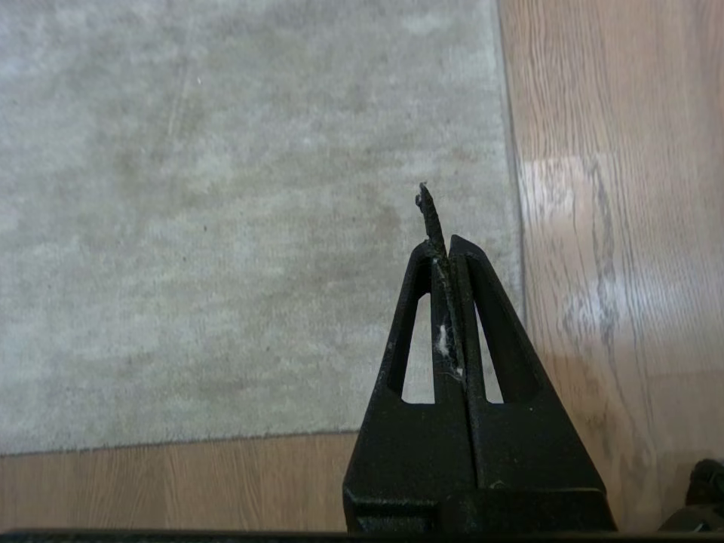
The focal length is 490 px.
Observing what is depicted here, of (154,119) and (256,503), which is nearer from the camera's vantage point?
(256,503)

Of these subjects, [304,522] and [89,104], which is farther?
[89,104]

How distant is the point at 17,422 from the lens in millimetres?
698

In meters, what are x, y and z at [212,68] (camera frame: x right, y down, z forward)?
(-0.208, -0.286, 0.709)

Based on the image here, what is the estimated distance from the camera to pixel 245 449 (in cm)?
64.5

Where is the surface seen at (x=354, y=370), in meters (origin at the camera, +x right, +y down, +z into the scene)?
(-0.009, 0.126, 0.628)

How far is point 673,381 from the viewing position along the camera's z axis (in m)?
0.582

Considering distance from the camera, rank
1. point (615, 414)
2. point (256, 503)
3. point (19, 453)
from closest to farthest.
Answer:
1. point (615, 414)
2. point (256, 503)
3. point (19, 453)

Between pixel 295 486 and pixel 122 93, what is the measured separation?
1.938 ft

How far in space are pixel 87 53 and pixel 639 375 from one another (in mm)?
878

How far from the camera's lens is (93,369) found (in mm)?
686

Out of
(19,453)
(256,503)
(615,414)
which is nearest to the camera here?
(615,414)

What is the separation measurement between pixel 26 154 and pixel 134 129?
16.0cm

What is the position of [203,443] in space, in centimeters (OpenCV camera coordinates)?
(-20.6, 22.4, 65.4)

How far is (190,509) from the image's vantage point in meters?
0.649

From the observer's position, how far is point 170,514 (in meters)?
0.653

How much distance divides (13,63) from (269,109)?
1.263 feet

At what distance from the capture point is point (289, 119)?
2.240ft

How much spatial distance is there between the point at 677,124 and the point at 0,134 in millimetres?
940

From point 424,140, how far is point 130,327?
0.466 m

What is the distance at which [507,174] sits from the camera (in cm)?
63.1

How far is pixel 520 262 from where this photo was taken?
616 mm

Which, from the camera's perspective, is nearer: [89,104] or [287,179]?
[287,179]
